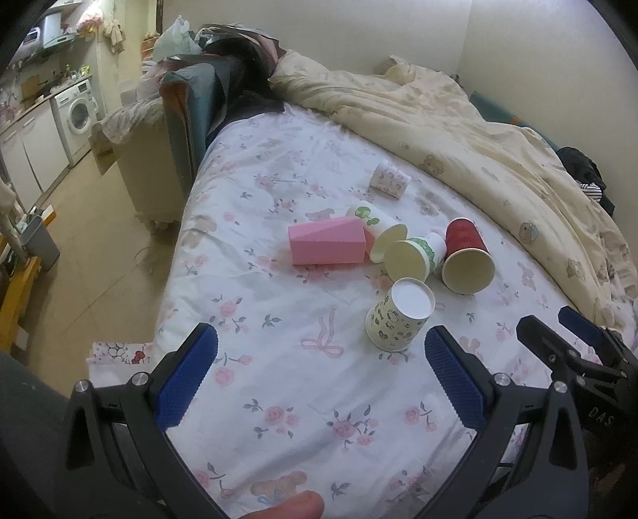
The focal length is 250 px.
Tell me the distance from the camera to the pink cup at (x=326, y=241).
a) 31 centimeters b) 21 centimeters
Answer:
a)
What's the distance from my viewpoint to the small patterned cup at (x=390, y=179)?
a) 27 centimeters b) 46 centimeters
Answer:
b)
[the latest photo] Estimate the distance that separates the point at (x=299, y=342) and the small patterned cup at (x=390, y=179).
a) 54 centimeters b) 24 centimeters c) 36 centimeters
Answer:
c)
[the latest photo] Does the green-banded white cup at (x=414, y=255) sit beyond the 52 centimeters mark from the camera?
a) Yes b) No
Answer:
b)
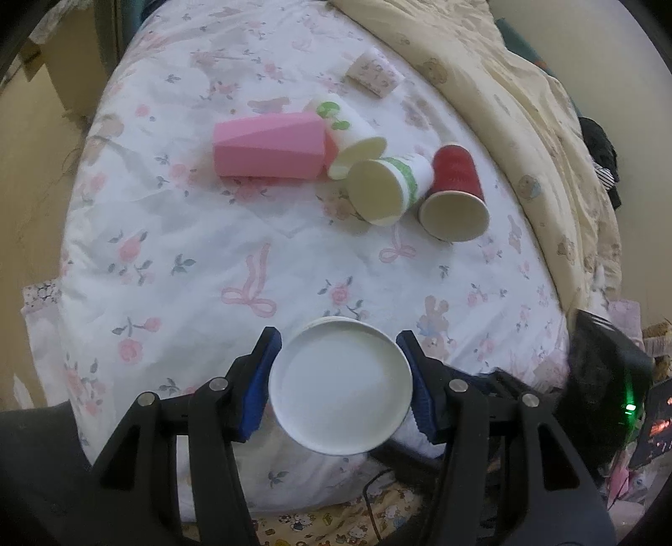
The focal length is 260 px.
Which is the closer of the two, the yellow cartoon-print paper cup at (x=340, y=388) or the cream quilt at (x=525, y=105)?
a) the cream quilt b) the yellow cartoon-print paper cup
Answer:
b)
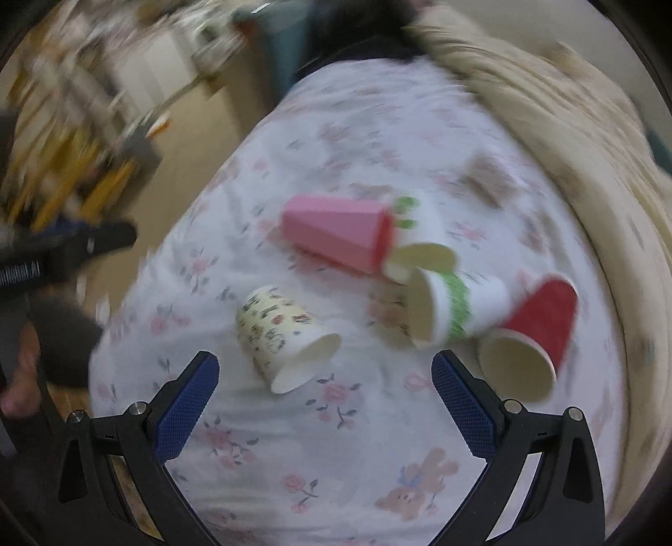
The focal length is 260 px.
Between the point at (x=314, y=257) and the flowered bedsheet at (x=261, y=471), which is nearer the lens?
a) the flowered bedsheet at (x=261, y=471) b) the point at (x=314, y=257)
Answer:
a)
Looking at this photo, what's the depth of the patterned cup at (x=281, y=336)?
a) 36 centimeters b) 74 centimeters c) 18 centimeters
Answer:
c)
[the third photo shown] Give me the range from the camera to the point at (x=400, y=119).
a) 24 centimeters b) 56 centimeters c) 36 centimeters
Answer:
c)
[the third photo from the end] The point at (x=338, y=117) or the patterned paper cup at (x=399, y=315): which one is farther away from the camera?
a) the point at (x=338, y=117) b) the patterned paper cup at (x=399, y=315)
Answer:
a)
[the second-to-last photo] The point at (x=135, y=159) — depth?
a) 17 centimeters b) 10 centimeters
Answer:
a)
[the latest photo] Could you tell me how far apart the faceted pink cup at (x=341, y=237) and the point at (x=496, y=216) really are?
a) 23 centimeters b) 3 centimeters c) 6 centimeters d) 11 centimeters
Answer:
a)
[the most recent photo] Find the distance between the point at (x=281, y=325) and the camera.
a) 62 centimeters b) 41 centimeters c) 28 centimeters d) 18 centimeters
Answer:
d)
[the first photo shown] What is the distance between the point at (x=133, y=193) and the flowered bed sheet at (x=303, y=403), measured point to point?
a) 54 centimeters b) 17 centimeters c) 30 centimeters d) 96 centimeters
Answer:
d)
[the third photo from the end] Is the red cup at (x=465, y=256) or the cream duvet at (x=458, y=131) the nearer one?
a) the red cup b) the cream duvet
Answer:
a)
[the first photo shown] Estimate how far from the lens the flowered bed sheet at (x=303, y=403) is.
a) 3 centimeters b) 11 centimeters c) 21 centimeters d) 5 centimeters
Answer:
c)
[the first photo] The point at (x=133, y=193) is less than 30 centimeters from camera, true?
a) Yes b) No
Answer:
b)
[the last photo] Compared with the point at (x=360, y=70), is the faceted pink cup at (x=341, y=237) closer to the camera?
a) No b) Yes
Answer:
b)
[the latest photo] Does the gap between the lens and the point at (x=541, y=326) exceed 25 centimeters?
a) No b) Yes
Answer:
a)
